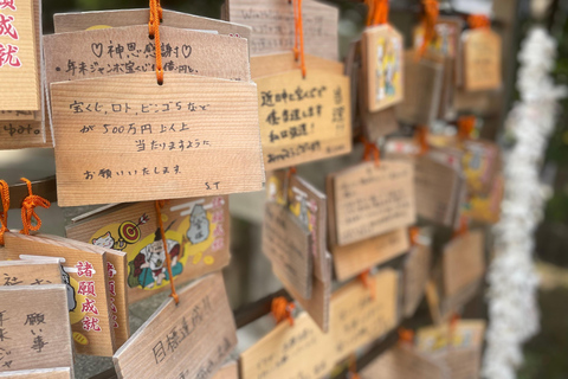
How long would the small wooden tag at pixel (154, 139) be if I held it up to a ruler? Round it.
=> Roughly 5 in at its longest.
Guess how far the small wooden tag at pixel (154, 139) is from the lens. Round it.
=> The camera is 16 in from the small wooden tag at pixel (154, 139).
